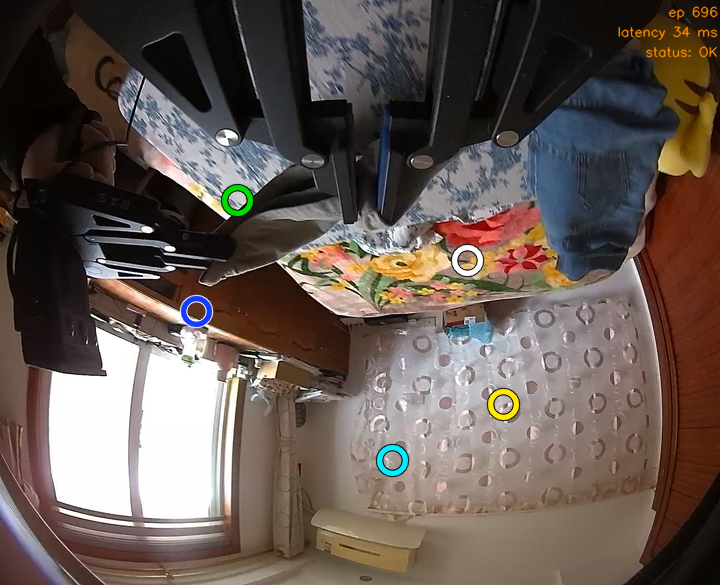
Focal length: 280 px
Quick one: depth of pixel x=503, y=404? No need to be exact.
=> 1545 mm
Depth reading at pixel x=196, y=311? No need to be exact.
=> 1191 mm
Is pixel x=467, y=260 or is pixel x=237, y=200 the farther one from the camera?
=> pixel x=467, y=260
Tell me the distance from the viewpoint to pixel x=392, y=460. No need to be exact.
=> 1675 mm
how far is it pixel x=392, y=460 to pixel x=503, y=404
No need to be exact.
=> 856 mm
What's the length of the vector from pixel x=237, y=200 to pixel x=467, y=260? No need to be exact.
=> 808 mm
